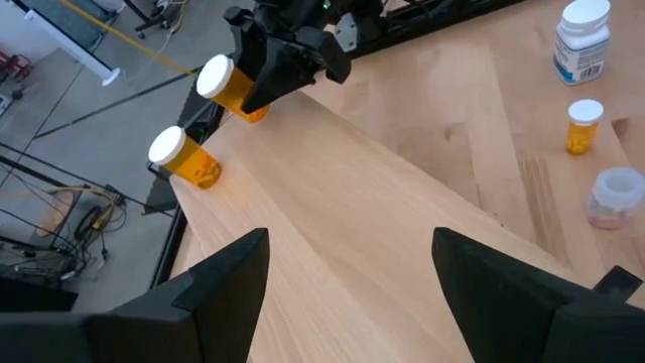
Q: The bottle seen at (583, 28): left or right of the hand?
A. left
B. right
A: B
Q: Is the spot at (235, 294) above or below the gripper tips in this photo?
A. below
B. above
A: A
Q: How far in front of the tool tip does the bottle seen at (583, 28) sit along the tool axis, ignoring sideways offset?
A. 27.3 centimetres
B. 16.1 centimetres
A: A
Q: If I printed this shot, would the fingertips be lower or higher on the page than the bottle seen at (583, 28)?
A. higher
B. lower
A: B
